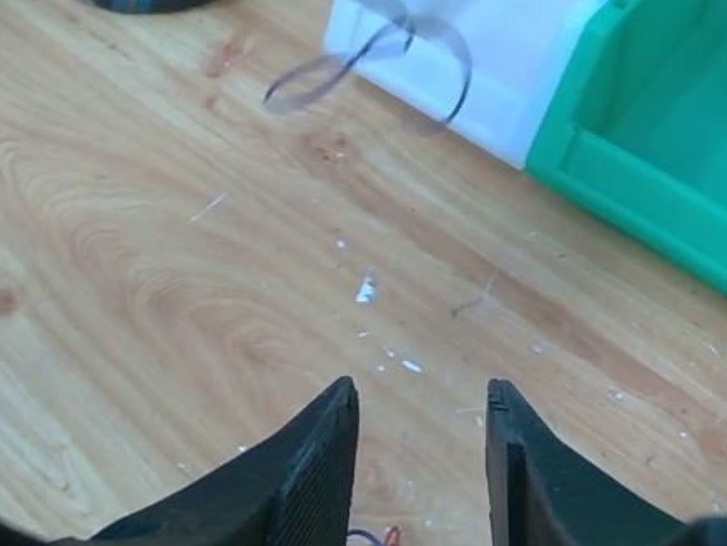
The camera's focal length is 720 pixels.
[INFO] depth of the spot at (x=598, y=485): 8.6 cm.
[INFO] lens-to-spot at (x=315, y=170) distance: 36.4 cm.
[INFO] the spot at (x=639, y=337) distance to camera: 29.5 cm.
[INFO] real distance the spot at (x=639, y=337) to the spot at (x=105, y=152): 28.3 cm.
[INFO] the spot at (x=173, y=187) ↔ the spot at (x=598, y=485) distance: 32.0 cm.
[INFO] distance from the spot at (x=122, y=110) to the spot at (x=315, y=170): 11.7 cm.
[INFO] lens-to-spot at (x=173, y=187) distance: 37.4 cm.
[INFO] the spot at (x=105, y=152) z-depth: 39.2 cm.
